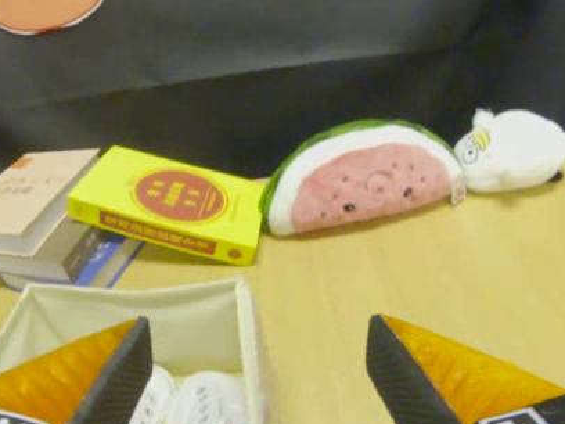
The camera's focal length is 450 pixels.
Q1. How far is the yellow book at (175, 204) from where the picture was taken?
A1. approx. 0.607 m

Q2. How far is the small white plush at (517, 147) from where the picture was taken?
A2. approx. 0.605 m

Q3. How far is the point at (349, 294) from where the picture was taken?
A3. approx. 0.530 m

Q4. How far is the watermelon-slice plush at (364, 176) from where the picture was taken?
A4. approx. 0.604 m

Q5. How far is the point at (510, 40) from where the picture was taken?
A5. approx. 0.813 m

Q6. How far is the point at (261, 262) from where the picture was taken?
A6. approx. 0.612 m

